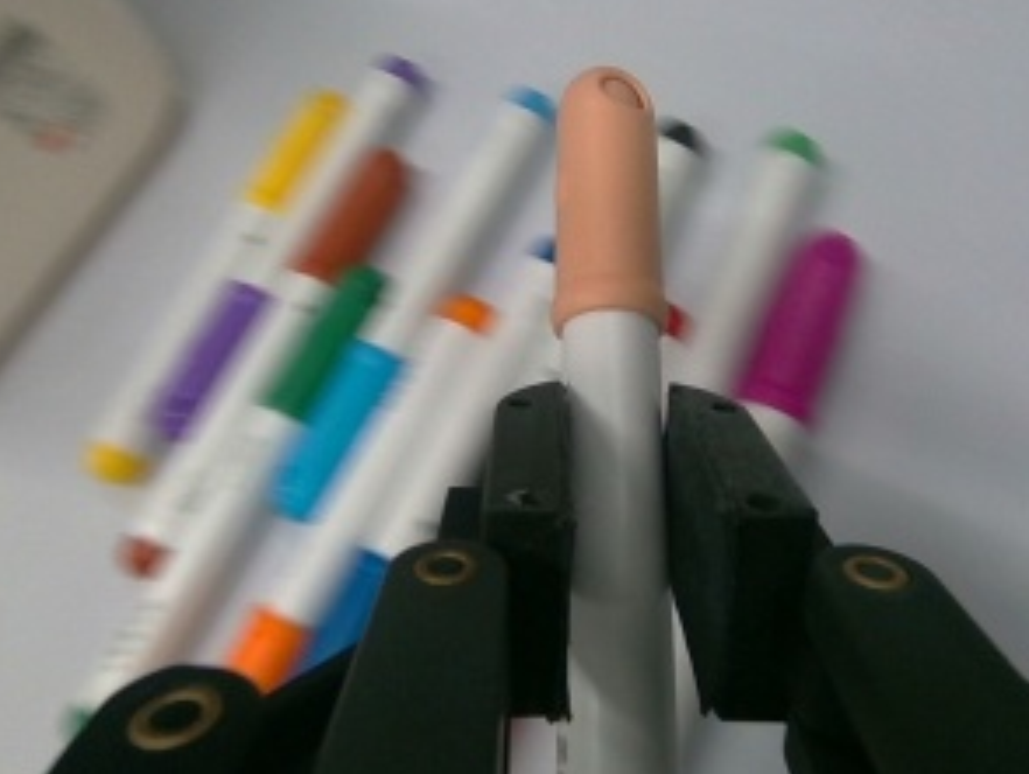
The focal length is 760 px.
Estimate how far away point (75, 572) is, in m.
0.21
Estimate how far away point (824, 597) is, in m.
0.07
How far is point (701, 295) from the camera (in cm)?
19.2
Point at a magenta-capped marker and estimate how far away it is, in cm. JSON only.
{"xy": [782, 379], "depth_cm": 16.4}
